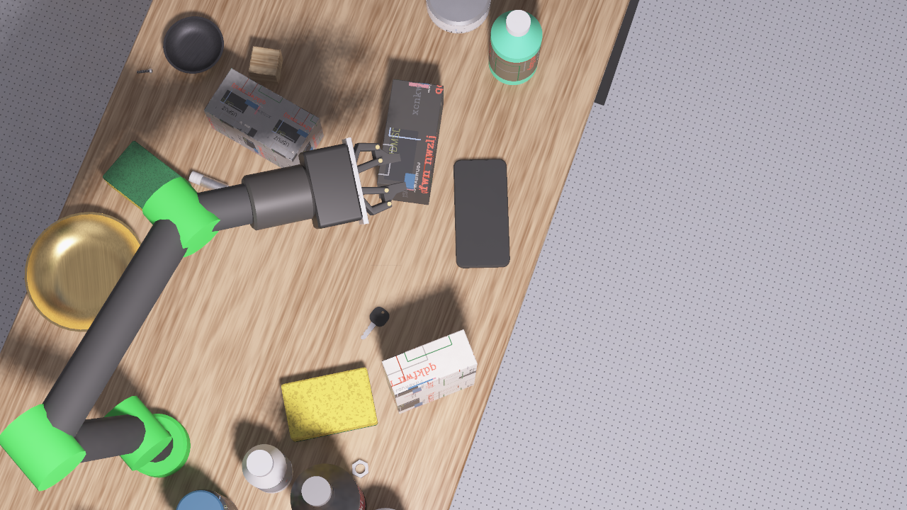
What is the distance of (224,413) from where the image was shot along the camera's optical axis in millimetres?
1868

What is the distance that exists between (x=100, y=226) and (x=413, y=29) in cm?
48.0

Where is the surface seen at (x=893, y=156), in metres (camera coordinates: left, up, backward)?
(-0.790, 0.177, -2.694)

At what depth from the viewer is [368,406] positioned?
1838mm

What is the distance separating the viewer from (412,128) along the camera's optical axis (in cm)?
187.3

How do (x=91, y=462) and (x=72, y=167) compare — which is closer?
(x=91, y=462)

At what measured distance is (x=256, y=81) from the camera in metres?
1.96

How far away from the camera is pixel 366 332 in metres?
1.89

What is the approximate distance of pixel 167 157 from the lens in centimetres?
194.0

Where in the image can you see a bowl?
(78, 267)

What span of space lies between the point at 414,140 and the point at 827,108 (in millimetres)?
1118

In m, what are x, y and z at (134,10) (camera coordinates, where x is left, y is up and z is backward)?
(0.583, 0.446, -2.743)

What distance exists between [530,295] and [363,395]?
0.83 meters

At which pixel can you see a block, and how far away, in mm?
(266, 65), 1932 mm

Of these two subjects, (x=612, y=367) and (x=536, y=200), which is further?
(x=612, y=367)

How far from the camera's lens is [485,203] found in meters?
1.92

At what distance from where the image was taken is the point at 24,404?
73.54 inches

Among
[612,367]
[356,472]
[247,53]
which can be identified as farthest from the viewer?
[612,367]

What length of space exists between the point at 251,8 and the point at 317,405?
541mm
